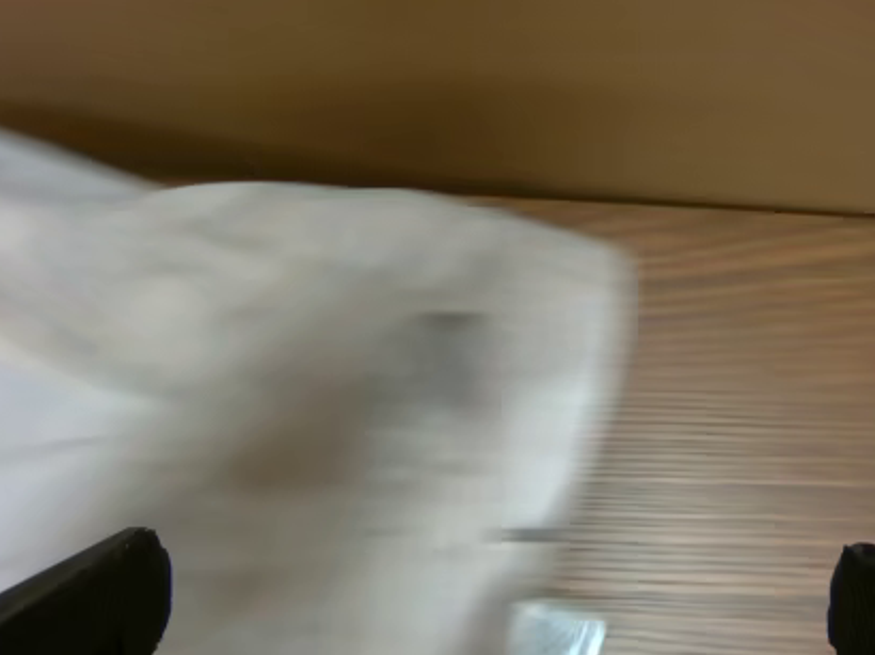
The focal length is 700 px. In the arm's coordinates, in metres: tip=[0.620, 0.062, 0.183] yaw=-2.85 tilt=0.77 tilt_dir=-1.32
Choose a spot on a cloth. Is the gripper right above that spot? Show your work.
Cloth: at (167, 312)
Where the gripper would land: (485, 558)
Offset right in the image ≈ -0.086 m
Offset up in the image ≈ 0.061 m
Image right, in the arm's axes = (cos(yaw), sin(yaw)) = (cos(-2.85), sin(-2.85)) = (-0.958, -0.287)
Image up, in the arm's axes = (-sin(yaw), cos(yaw)) = (0.287, -0.958)
Move = offset right * image right + offset up * image up = -0.086 * (-0.958, -0.287) + 0.061 * (0.287, -0.958) = (0.100, -0.034) m
New position = tip + move = (0.620, 0.062) + (0.100, -0.034) = (0.720, 0.028) m
Distance to move = sqrt(0.100^2 + (-0.034)^2) = 0.106 m
Lined up (within 0.02 m)? 0.106 >= 0.02, so no
